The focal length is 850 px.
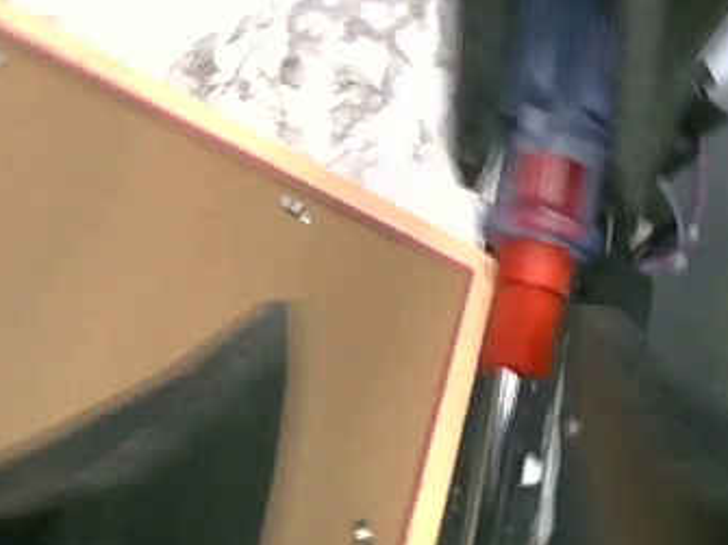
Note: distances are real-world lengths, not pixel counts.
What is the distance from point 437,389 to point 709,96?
0.228 metres

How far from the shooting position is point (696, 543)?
71 mm

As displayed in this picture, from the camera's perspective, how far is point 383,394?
462 millimetres

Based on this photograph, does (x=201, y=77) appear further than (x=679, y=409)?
Yes

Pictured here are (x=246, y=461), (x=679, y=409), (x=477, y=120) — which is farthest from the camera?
(x=477, y=120)

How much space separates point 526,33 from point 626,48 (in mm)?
18

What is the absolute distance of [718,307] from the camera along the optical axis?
0.608 metres

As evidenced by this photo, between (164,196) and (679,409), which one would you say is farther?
(164,196)

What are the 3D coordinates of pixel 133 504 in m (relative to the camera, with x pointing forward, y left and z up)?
(0.084, 0.021, -0.022)

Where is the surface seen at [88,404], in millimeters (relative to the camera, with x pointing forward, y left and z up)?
(401, 121, -58)

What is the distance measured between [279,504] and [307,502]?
0.014 metres

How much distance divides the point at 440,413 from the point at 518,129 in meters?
0.341

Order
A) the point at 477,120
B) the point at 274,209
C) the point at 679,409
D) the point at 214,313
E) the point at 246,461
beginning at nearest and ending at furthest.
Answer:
1. the point at 679,409
2. the point at 246,461
3. the point at 477,120
4. the point at 214,313
5. the point at 274,209

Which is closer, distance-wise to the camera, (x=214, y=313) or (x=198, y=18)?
(x=214, y=313)

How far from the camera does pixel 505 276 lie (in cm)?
13.5

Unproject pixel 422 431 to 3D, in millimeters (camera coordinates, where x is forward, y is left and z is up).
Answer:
(463, -32, -85)

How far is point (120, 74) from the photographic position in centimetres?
47.9

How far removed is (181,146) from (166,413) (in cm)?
39.3

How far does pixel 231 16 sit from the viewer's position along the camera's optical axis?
53.9 cm

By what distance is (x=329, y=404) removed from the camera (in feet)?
1.468

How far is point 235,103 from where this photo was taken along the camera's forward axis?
1.684 ft

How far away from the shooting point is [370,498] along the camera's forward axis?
43.8 cm

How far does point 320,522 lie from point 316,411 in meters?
0.054
